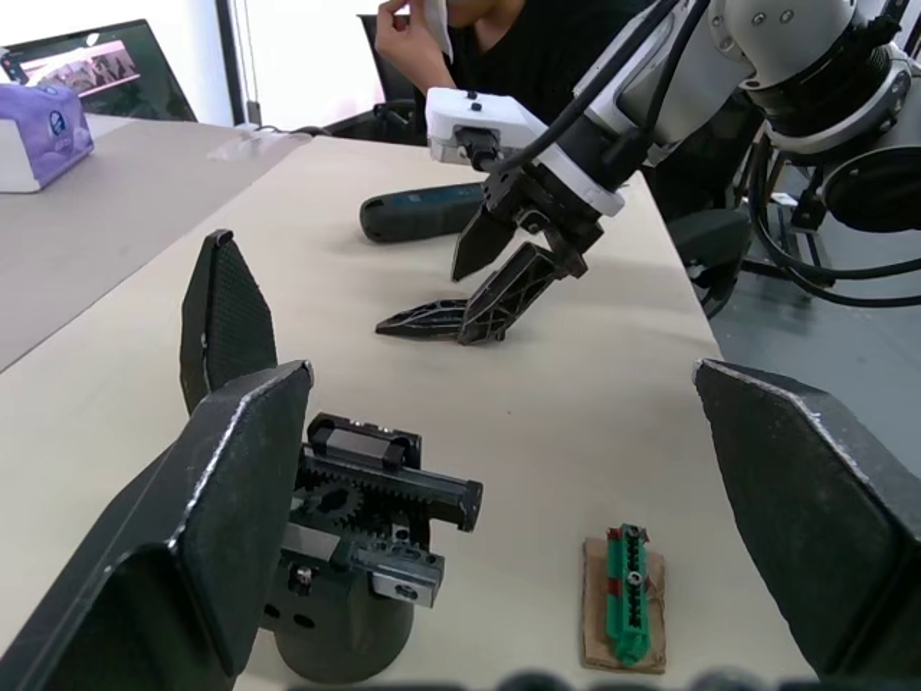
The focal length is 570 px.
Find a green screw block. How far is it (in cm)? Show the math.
Location: (628, 603)
Opposite edges: (607, 596), (646, 594)
Size in pixels = sqrt((646 - 607)^2 + (596 - 594)^2) = 39 px
Actual size ≈ 1.3 cm
Depth = focal length * actual size / size in pixels = 570 * 1.3 / 39 = 19.0 cm
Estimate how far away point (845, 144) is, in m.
0.28
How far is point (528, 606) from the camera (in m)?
0.20
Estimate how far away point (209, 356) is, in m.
0.13
